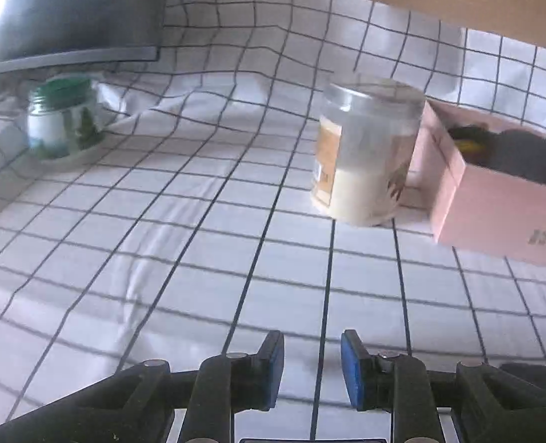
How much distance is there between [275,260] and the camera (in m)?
0.236

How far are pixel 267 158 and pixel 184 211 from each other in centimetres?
11.9

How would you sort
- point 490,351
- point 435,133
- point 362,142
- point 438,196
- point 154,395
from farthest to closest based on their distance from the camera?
point 435,133
point 438,196
point 362,142
point 490,351
point 154,395

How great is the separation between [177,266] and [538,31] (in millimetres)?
503

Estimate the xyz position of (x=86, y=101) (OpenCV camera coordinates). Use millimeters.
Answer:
(-174, -112, 306)

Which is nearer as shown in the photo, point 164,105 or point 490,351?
point 490,351

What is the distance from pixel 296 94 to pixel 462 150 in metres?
0.198

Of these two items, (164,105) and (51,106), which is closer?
(51,106)

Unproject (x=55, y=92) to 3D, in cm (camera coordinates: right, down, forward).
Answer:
(-19.9, -11.8, 28.5)

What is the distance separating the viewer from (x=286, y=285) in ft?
0.715

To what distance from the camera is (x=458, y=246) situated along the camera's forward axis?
259 mm

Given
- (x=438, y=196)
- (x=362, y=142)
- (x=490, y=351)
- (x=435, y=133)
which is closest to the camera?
(x=490, y=351)

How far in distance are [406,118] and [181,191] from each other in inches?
7.11

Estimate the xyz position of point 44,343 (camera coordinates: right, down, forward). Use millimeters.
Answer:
(-124, 61, 165)

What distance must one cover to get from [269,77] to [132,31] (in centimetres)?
16.4

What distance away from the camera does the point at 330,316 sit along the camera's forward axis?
200 millimetres

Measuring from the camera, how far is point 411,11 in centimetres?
36.4

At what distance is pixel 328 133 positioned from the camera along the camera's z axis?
10.00 inches

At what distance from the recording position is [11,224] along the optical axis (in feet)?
0.813

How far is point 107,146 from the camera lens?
369 mm

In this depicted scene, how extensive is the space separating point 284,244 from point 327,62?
28.1 cm

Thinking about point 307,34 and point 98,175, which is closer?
point 98,175

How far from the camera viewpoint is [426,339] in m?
0.188
